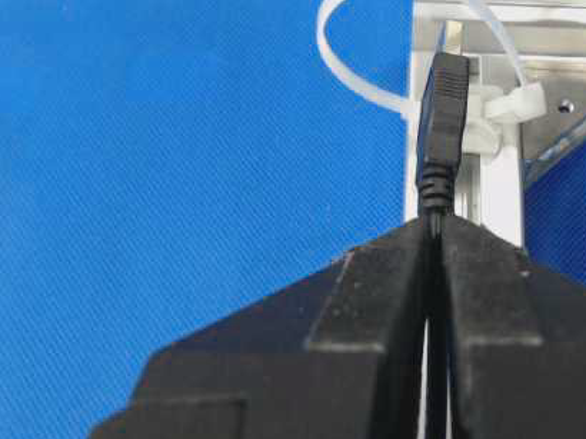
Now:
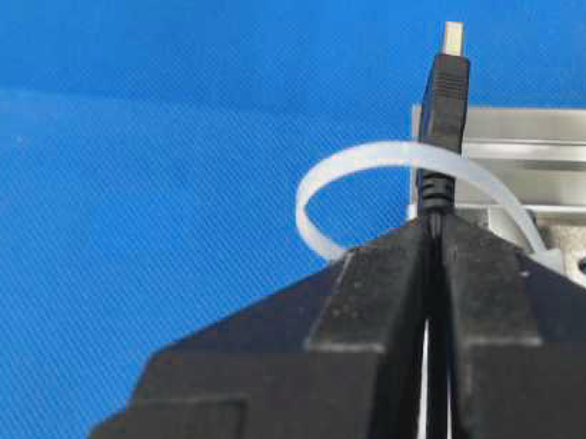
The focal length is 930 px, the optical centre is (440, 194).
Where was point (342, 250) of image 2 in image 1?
[359, 78]
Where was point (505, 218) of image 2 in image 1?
[495, 65]
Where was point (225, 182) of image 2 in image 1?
[247, 46]
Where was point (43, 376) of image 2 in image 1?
[95, 203]
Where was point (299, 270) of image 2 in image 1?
[315, 120]
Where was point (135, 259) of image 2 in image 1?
[170, 109]
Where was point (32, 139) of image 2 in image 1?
[74, 7]
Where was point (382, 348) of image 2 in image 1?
on the gripper
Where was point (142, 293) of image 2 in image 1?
[178, 137]
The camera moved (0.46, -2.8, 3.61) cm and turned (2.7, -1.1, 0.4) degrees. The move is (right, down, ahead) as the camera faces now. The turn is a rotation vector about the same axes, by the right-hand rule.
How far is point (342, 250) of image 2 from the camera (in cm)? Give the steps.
In image 1: (359, 78)
Lens distortion: small
With the camera's turn undone = (359, 78) rotated by (-2.7, 1.1, -0.4) degrees = (377, 123)
Disparity in y = 123 - 250 = -127 px
Pixels from centre = 123 - 194 = -71 px
Depth = (focal length × move down - pixels from centre × move ahead) / disparity = (930 × (-2.8) - (-71) × 3.61) / (-127) = (-2604 - (-256.31)) / (-127) = -2347.69 / (-127) = 18.5 cm
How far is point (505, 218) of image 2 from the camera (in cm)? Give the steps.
In image 1: (495, 65)
Lens distortion: small
With the camera's turn undone = (495, 65) rotated by (-2.7, 1.1, -0.4) degrees = (512, 109)
Disparity in y = 109 - 218 = -109 px
Pixels from centre = 109 - 194 = -85 px
Depth = (focal length × move down - pixels from centre × move ahead) / disparity = (930 × (-2.8) - (-85) × 3.61) / (-109) = (-2604 - (-306.85)) / (-109) = -2297.15 / (-109) = 21.1 cm
